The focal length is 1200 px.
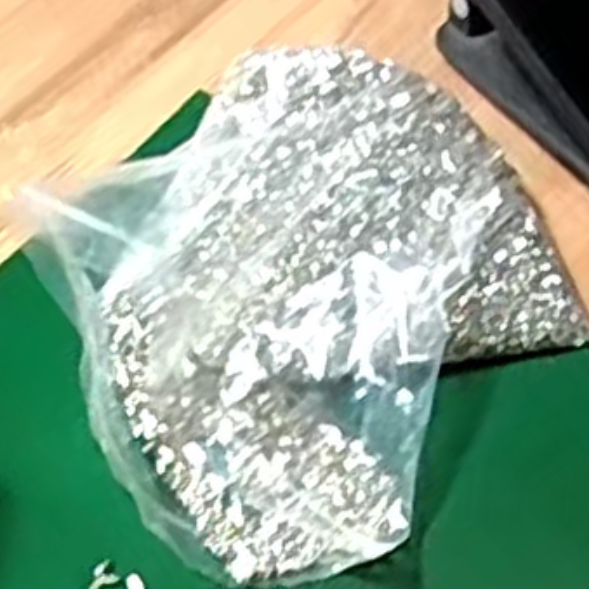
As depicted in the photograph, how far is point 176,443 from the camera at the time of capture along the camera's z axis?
361mm

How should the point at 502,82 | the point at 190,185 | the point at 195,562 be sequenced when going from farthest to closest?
the point at 502,82 → the point at 190,185 → the point at 195,562

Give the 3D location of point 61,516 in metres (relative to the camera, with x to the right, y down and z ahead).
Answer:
(-0.069, 0.066, 0.352)

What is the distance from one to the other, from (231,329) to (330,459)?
5.1 cm

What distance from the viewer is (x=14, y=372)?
0.379m

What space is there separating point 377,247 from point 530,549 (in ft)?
0.336

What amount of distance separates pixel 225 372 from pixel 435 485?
0.072 m

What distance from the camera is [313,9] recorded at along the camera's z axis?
0.474 m

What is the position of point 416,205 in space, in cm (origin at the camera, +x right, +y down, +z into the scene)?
(3.8, -2.8, 38.1)

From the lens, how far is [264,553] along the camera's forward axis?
1.118 feet

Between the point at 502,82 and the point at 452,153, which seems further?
the point at 502,82

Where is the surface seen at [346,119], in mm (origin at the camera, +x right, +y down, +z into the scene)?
(17, -56, 392)

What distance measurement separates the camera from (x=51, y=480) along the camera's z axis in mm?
358

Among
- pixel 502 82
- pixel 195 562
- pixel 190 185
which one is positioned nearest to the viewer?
pixel 195 562

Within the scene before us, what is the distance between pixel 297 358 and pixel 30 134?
142 millimetres

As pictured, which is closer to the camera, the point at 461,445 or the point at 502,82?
the point at 461,445

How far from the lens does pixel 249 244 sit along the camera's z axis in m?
0.381

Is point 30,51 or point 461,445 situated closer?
point 461,445

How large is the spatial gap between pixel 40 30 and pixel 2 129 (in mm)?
50

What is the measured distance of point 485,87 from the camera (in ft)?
1.445

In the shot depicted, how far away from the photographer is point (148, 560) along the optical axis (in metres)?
0.342

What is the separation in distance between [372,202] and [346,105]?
36 millimetres

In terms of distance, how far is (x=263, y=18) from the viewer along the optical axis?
46.9 centimetres
